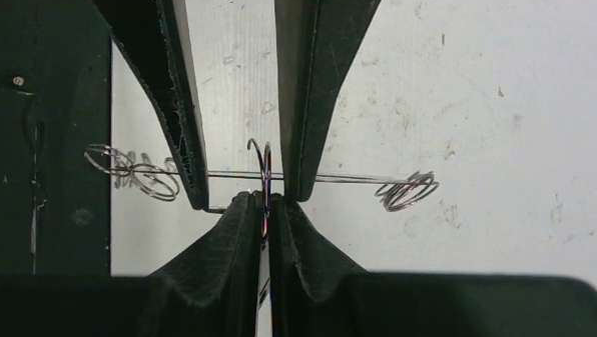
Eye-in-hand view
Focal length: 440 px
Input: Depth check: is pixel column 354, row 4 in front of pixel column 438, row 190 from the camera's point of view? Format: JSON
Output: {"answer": true}
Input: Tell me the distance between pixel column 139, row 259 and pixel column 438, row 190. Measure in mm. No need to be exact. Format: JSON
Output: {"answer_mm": 316}
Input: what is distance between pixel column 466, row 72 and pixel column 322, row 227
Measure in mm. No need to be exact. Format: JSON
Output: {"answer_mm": 239}
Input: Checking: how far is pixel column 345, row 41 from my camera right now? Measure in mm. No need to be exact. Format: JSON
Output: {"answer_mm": 96}
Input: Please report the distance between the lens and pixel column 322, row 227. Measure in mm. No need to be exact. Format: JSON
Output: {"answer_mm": 446}
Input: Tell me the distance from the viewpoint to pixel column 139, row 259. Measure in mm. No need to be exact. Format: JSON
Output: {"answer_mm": 397}
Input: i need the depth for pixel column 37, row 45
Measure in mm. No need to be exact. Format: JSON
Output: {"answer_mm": 363}
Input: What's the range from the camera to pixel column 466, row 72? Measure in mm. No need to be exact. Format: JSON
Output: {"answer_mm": 491}
